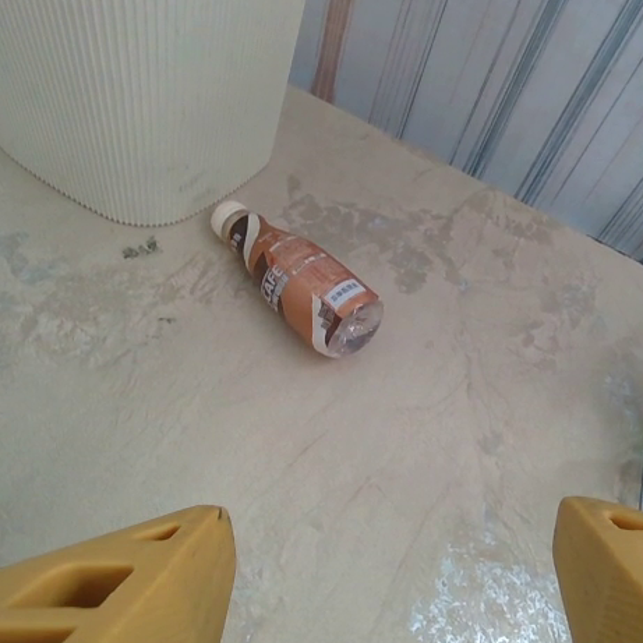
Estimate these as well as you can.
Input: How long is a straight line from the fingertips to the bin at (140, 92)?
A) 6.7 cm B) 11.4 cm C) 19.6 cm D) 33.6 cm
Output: D) 33.6 cm
